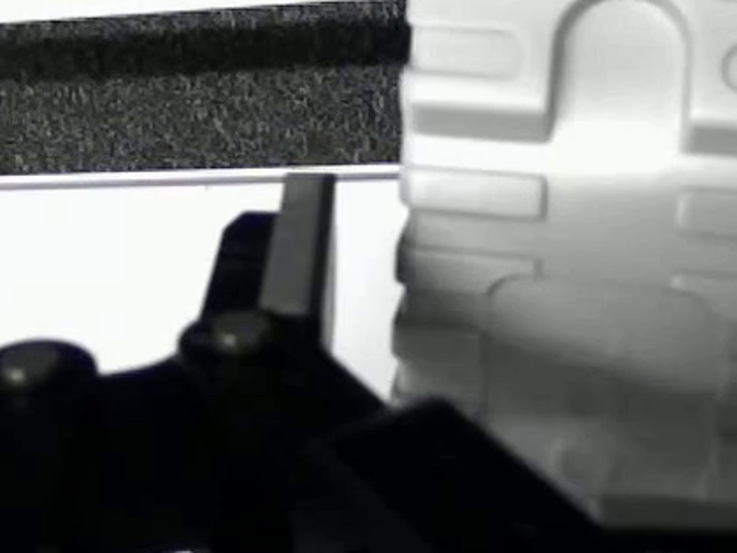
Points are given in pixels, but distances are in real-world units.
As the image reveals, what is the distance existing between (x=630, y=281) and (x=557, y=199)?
14mm

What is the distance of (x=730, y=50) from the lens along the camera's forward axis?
0.494ft

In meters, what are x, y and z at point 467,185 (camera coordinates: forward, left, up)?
(0.160, -0.013, 0.012)

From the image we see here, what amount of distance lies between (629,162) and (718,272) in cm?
1.8

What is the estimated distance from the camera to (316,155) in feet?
3.164

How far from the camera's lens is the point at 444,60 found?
158 millimetres

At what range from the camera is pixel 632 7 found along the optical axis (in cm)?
15.4

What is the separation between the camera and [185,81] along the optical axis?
95.4cm

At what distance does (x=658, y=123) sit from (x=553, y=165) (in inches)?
0.57

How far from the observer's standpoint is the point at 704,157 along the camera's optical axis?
155 mm

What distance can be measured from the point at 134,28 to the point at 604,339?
0.833 metres

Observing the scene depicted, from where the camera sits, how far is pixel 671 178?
156 millimetres

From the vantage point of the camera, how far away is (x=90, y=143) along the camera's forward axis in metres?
0.997

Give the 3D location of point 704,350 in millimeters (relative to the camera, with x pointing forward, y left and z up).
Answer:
(159, -44, -9)

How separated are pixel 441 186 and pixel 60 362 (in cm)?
6.1

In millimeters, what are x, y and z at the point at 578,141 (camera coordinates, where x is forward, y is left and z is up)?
(157, -27, 18)

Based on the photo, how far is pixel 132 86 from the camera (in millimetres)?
964
